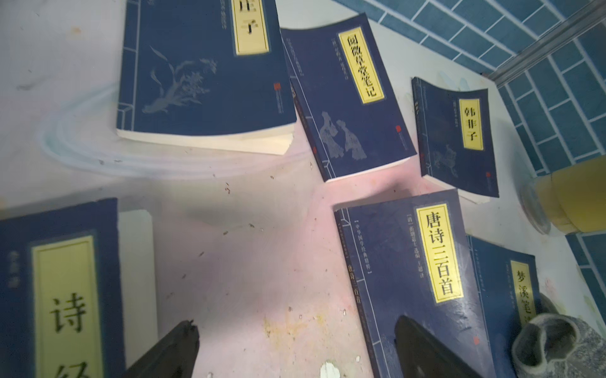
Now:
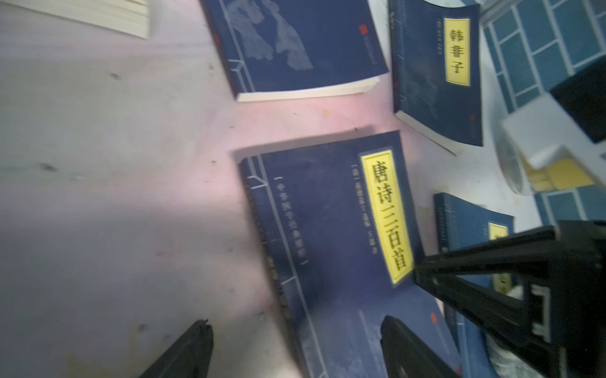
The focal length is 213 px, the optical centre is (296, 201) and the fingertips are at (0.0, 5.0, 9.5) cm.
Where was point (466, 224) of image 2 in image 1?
[487, 260]
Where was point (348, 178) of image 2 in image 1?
[404, 223]
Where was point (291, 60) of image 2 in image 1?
[354, 154]
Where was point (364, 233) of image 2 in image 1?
[415, 262]
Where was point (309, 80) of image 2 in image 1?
[364, 164]
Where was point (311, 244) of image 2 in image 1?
[373, 262]
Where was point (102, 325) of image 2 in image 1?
[274, 305]
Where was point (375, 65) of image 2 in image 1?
[407, 150]
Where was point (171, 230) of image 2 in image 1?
[299, 257]
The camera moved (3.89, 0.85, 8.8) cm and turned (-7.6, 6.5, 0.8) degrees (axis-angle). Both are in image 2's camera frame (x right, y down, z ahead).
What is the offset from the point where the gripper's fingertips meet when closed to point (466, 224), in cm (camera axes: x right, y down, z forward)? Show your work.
Match in image 1: (487, 260)
Lens distortion: small
Without the rotation = (487, 260) rotated by (7.6, -6.5, -0.8) degrees = (444, 225)
Shift in x = 444 - 466 = -22 px
Pixels from centre = 444 - 296 = 148 px
Depth = (focal length * move right - pixels from centre * move ahead) / shift = (213 * 3.89 - 148 * 8.8) / (-22) = (828.57 - 1302.4) / (-22) = -473.83 / (-22) = 21.5 cm
Right of the camera ≈ 17.4 cm
Down from the camera ≈ 2.1 cm
Offset = (right, down, depth) - fingertips = (17.4, 2.1, 21.5) - (0.0, 5.0, 9.5) = (17.4, -2.9, 12.0) cm
Between the fingers? no
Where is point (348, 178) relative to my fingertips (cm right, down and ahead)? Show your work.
Match in image 1: (404, 223)
Lens distortion: small, but non-square pixels can throw off triangulation
Depth ≈ 14.3 cm
Right of the camera = (x - centre x) * depth / focal length = (348 - 296) * 14.3 / 213 = 3.5 cm
Down from the camera = (y - centre y) * depth / focal length = (178 - 201) * 14.3 / 213 = -1.5 cm
Offset = (right, down, depth) - fingertips = (3.5, -1.5, 14.3) - (0.0, 5.0, 9.5) = (3.5, -6.5, 4.8) cm
Between the fingers? no
